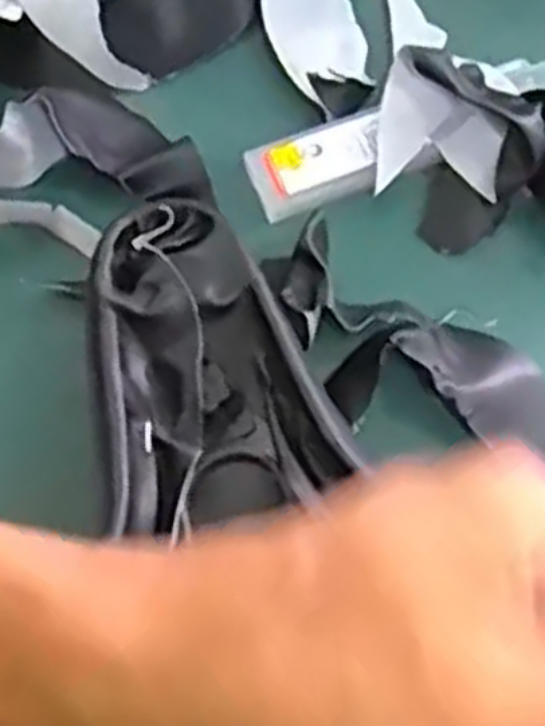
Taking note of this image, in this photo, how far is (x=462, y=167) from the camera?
35.9 centimetres

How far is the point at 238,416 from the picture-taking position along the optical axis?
1.008ft

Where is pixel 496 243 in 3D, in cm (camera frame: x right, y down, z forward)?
(7.6, -4.1, 36.1)

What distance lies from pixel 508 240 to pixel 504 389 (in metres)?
0.057

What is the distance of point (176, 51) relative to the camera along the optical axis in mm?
383

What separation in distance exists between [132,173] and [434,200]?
0.104 m

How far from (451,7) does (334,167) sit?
9.3 centimetres

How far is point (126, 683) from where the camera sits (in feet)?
0.647

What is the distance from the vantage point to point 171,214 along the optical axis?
325 millimetres

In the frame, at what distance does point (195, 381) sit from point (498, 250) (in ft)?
0.398

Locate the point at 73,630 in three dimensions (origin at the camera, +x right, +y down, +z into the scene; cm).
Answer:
(-3.6, 4.8, 20.3)

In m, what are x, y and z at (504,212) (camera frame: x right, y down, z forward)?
(0.079, -0.052, 0.363)

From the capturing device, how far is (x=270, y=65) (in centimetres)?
38.2

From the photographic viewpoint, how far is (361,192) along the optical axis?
1.179ft

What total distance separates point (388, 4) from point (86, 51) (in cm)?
11.5

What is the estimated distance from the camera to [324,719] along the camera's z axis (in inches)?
7.35

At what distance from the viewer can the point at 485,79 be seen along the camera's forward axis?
0.359m

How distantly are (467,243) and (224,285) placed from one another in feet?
0.315
